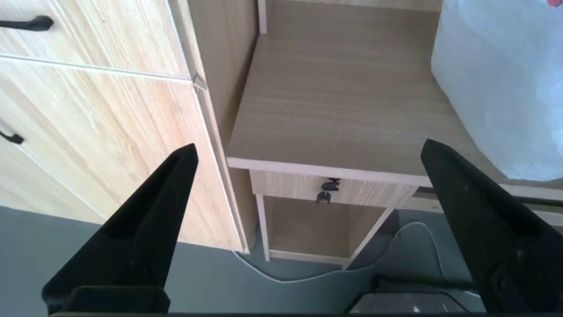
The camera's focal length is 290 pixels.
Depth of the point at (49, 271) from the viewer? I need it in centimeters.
about 103.5 cm
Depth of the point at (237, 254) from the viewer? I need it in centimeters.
about 107.5 cm
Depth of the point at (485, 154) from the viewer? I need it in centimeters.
about 45.5 cm
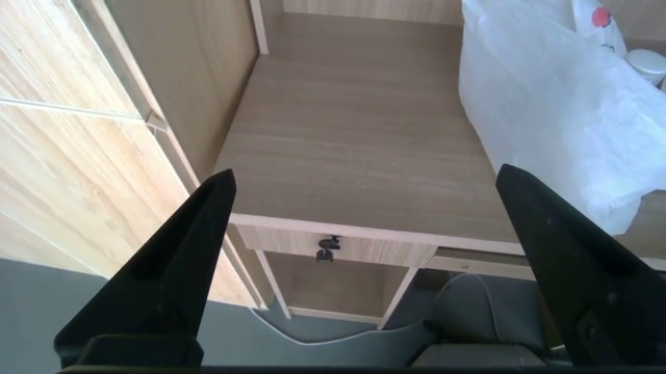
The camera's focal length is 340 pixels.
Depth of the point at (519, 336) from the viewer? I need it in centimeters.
about 102.8 cm
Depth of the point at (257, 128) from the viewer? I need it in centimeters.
about 51.2 cm
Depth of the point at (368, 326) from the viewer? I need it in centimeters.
about 104.0 cm
